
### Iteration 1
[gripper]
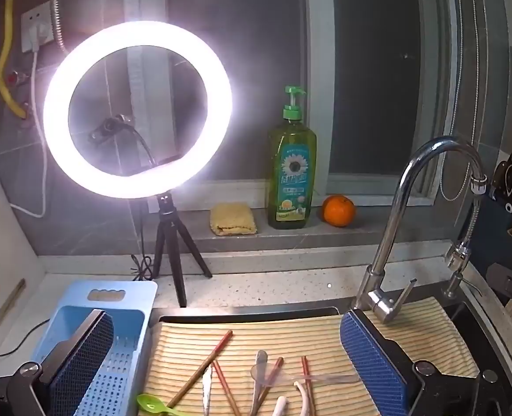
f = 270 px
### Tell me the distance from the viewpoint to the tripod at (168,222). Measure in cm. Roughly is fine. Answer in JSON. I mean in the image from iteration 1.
{"result_cm": 44}


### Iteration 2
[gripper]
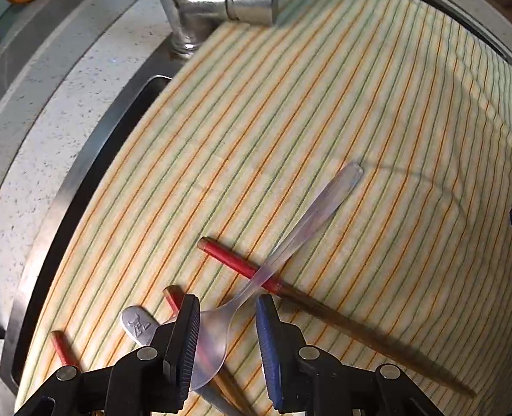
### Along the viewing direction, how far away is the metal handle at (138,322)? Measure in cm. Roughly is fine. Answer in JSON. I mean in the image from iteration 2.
{"result_cm": 13}


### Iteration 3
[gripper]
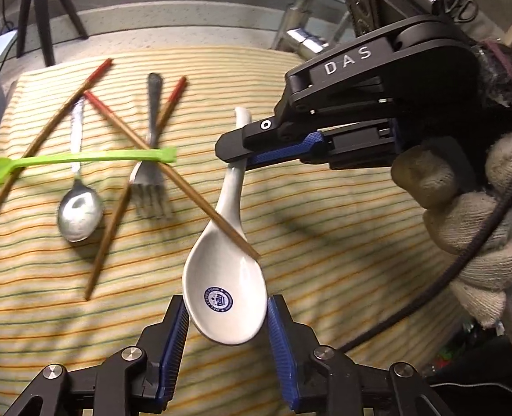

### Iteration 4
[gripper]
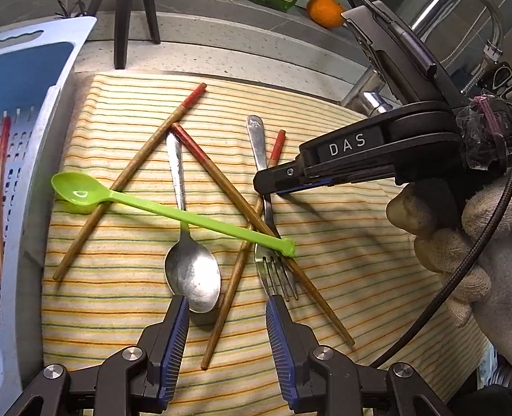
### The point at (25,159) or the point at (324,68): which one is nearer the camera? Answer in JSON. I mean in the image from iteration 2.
{"result": "point at (324,68)"}


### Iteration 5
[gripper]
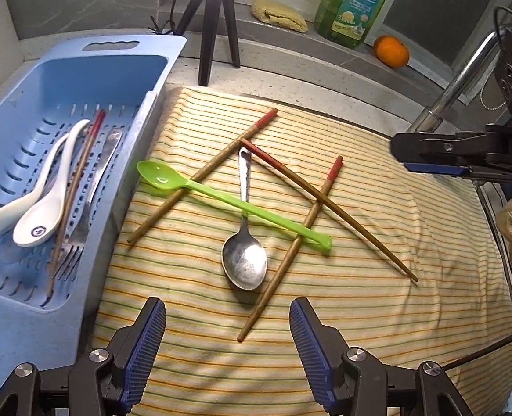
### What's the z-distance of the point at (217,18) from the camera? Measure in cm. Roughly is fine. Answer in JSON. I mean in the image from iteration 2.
{"result_cm": 16}

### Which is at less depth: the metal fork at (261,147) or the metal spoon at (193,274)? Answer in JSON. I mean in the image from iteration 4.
{"result": "metal spoon"}

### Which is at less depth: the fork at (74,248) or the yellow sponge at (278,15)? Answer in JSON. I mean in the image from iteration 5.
{"result": "fork"}

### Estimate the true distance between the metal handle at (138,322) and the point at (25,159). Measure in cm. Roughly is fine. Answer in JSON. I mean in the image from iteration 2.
{"result_cm": 22}

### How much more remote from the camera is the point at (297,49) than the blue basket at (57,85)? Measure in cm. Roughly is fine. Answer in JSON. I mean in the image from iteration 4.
{"result_cm": 29}

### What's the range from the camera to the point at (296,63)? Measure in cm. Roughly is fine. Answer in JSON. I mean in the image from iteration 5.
{"result_cm": 43}

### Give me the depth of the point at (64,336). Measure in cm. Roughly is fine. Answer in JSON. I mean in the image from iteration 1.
{"result_cm": 34}

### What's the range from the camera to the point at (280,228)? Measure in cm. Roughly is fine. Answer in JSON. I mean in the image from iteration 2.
{"result_cm": 14}

